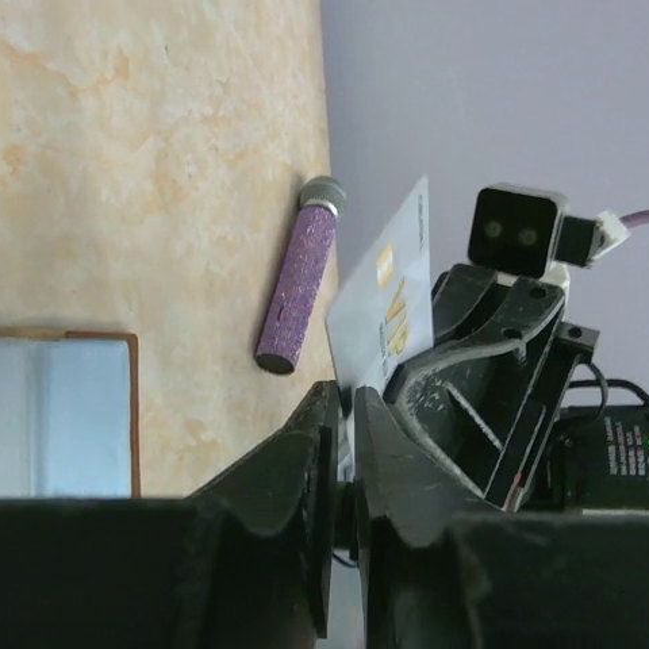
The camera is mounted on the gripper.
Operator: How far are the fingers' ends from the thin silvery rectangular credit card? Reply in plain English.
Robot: I estimate 0.9 inches.
